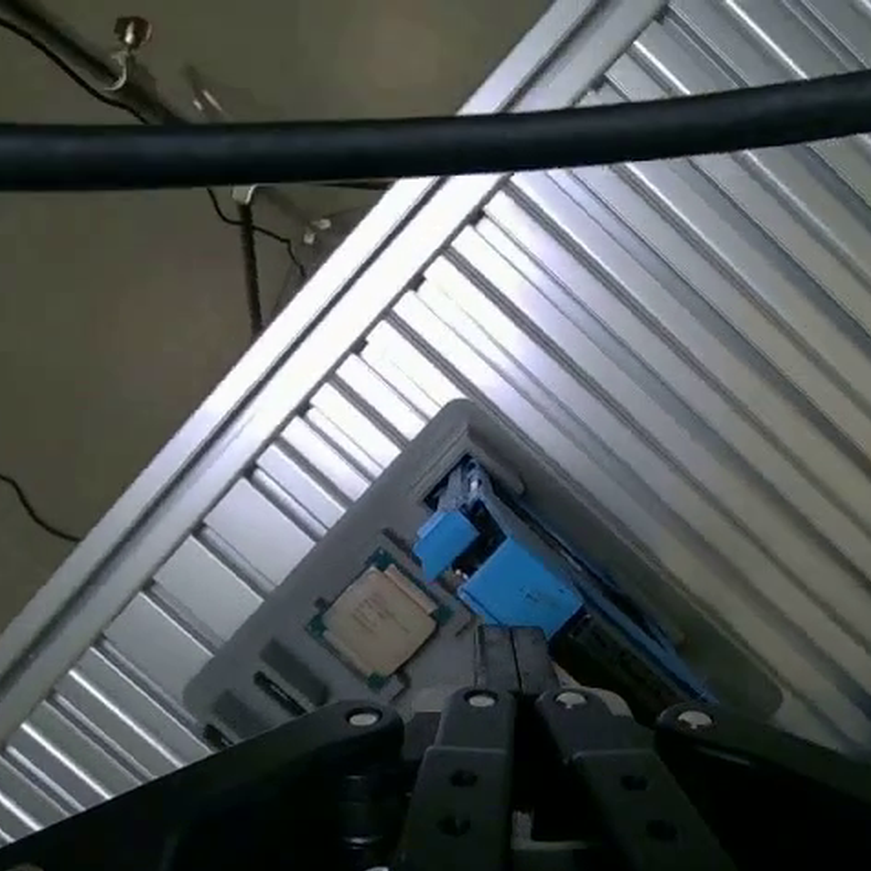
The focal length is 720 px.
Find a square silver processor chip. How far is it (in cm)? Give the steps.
Pixel: (381, 617)
Endpoints: (344, 656), (416, 585)
Apparent span = sqrt((416 - 344)^2 + (656 - 585)^2) = 101 px
True span: about 4.8 cm
Distance = focal length * true span / apparent span = 720 * 4.8 / 101 = 34.2 cm
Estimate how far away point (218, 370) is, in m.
1.213
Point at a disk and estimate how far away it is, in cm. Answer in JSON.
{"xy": [502, 579], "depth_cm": 18.1}
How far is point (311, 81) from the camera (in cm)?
117.4
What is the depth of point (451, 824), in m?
0.076
